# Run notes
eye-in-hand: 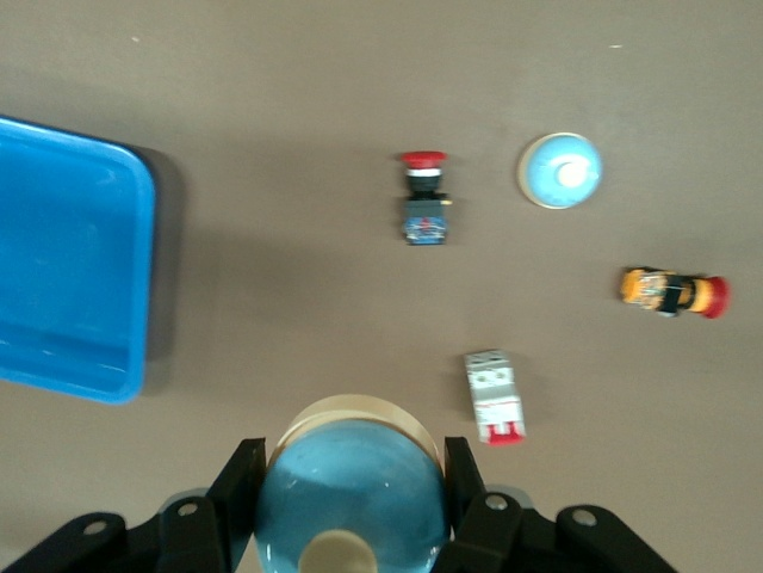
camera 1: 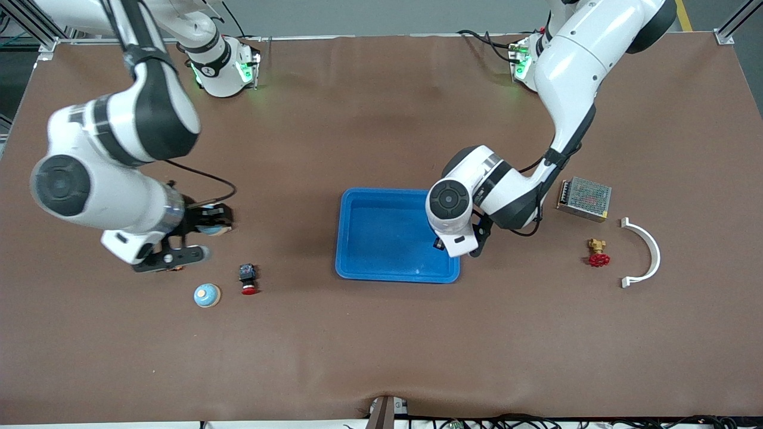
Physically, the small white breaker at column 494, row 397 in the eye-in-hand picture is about 0.09 meters in length.
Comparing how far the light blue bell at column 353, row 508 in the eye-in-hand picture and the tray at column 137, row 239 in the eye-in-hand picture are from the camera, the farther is the tray.
